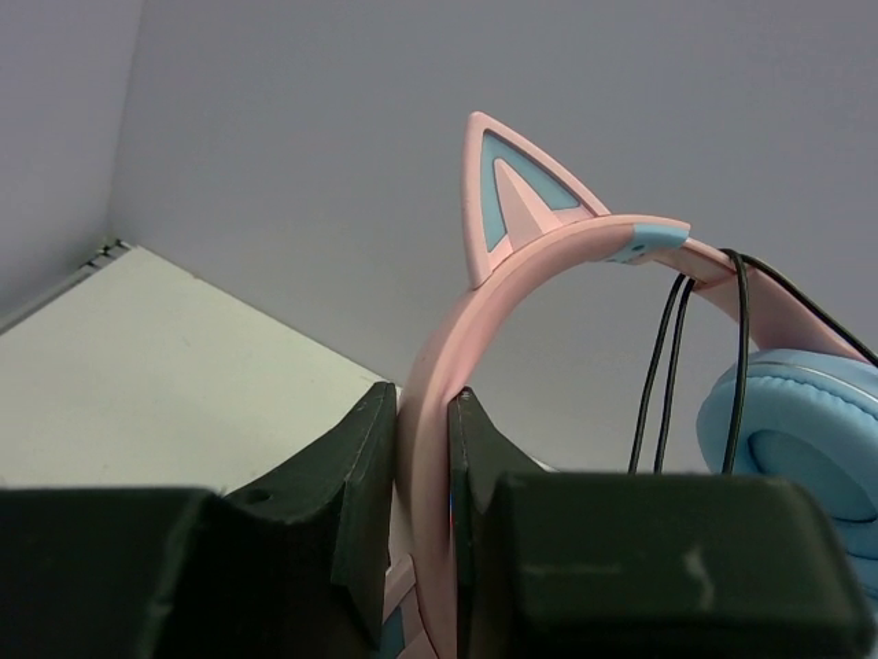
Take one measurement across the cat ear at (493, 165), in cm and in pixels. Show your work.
Physical span ≈ 3.9 cm
Endpoints: (469, 122), (534, 238)
Span in pixels = √((534 - 469)² + (238 - 122)²) = 133 px
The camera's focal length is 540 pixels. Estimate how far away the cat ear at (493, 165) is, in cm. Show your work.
Distance from the camera = focal length · physical span / span in pixels = 540 · 3.9 / 133 = 15.8 cm
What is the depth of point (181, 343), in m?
0.667
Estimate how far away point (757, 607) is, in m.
0.030
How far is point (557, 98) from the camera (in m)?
0.558
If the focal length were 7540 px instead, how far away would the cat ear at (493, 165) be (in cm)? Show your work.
Distance from the camera = focal length · physical span / span in pixels = 7540 · 3.9 / 133 = 221.1 cm
